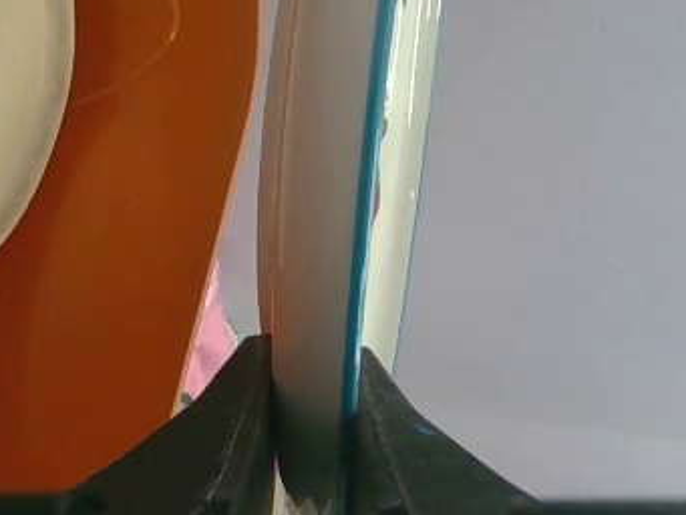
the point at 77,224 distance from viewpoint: 34.3 cm
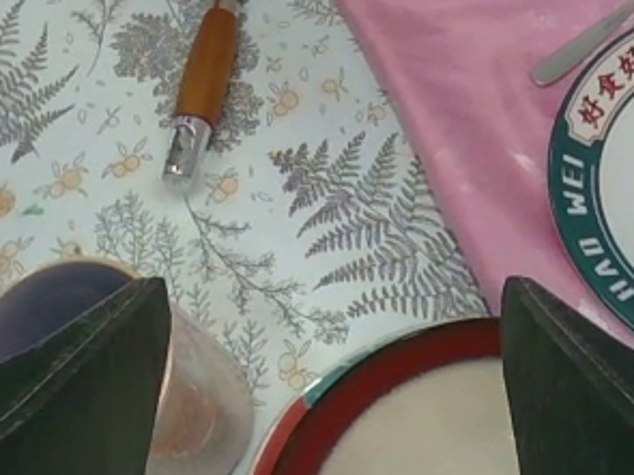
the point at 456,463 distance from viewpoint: 36.3 cm
